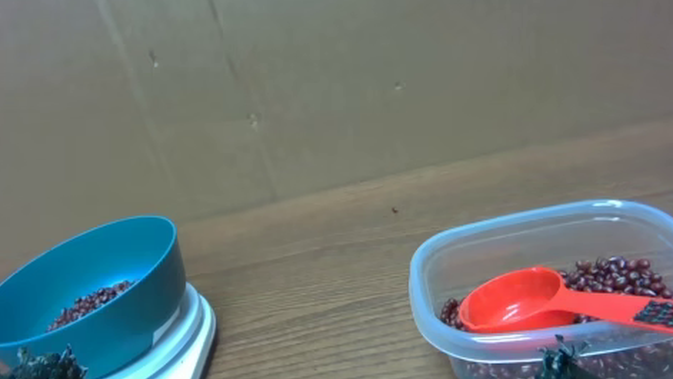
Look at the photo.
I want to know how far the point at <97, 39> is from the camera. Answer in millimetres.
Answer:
About 582 millimetres.
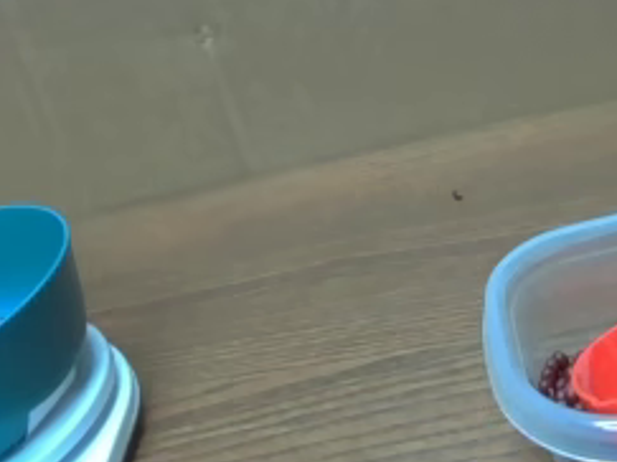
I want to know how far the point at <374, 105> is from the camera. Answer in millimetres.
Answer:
About 615 millimetres.
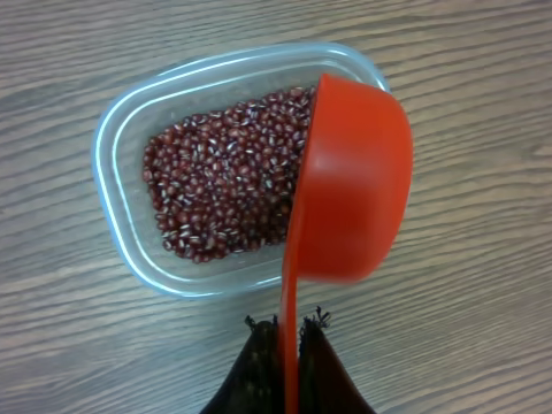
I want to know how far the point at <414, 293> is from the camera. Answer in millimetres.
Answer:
About 282 millimetres.
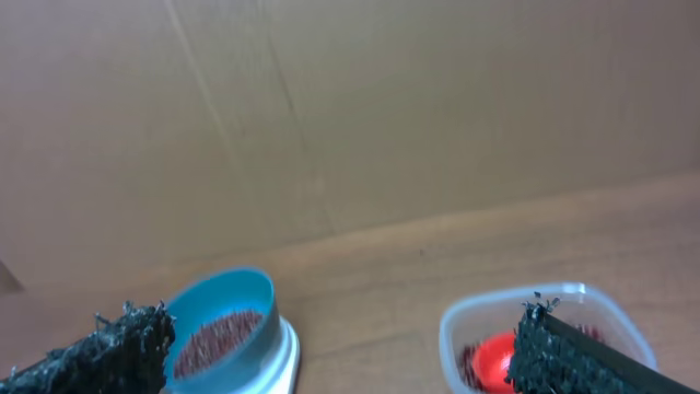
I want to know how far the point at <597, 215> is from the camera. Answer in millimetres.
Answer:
About 526 millimetres.
